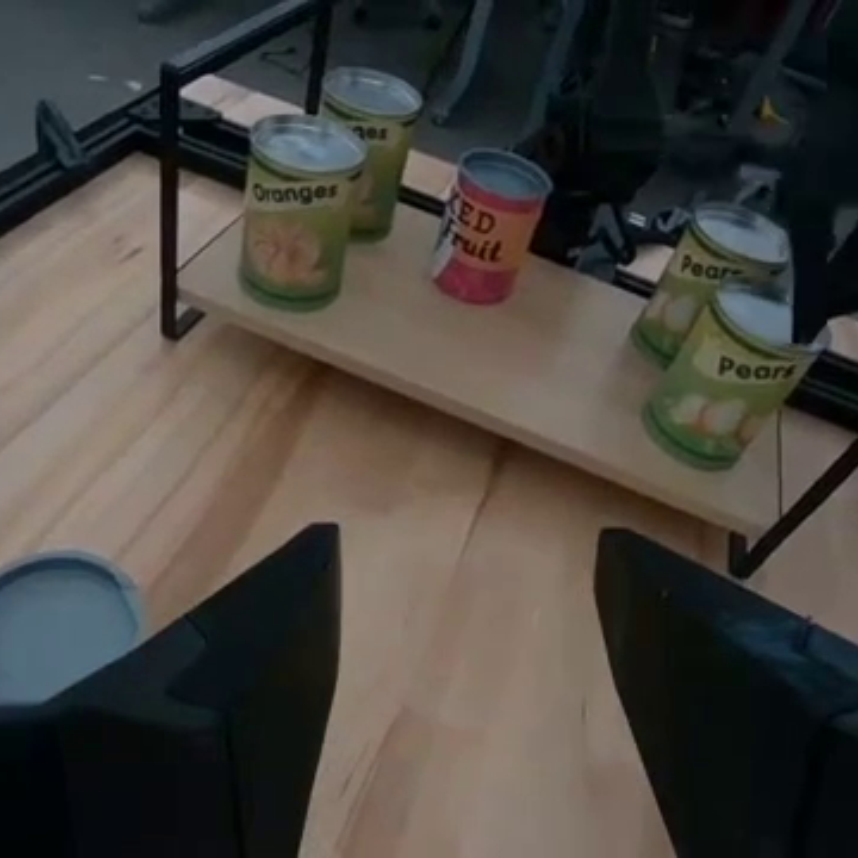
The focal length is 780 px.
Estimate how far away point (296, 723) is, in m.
0.081
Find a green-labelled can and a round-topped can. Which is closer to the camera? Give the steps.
Green-labelled can: pixel (737, 368), depth ~ 42.5 cm
Round-topped can: pixel (732, 249), depth ~ 47.9 cm
Compare the depths: 42.5 < 47.9
Closer: green-labelled can
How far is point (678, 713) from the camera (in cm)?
8.2
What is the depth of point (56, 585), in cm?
29.5
